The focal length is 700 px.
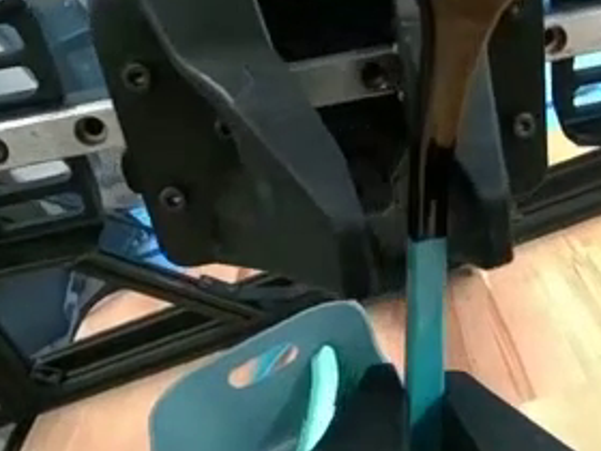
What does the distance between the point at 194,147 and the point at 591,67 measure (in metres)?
0.097

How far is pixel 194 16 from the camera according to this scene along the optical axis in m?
0.123

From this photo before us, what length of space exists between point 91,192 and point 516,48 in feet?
0.324

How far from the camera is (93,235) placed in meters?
0.165

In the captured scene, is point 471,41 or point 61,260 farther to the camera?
point 61,260

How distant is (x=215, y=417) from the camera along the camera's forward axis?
432mm

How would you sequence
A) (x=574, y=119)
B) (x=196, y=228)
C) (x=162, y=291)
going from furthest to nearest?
(x=162, y=291)
(x=574, y=119)
(x=196, y=228)

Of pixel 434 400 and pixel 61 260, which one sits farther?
pixel 61 260

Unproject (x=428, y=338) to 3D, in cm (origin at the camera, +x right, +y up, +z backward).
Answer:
(1.8, -1.5, -9.3)

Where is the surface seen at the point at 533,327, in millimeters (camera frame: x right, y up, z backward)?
(160, -70, -460)

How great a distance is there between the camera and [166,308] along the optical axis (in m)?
0.683

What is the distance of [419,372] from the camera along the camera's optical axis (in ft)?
0.302

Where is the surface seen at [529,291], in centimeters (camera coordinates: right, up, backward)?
(16.9, -4.8, -49.6)

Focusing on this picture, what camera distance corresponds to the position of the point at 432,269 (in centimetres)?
9.3

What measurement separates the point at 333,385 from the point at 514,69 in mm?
316

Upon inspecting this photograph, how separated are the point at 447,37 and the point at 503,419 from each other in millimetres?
47

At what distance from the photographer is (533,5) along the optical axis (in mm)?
139

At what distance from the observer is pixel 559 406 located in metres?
0.392

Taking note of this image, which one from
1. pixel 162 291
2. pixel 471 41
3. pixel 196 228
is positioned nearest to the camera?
pixel 471 41

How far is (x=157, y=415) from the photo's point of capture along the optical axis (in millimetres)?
406

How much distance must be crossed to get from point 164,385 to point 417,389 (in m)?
0.530

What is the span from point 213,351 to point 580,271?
31.2 cm

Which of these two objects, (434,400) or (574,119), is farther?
(574,119)
